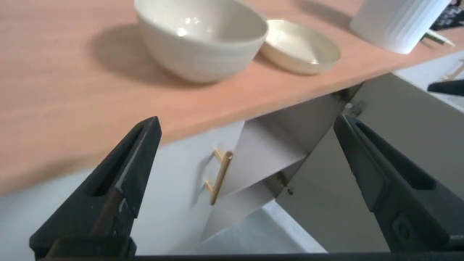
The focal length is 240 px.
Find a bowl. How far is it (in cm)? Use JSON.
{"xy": [214, 54], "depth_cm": 21.0}
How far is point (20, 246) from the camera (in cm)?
20.8
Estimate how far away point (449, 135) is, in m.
0.473
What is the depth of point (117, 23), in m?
0.345
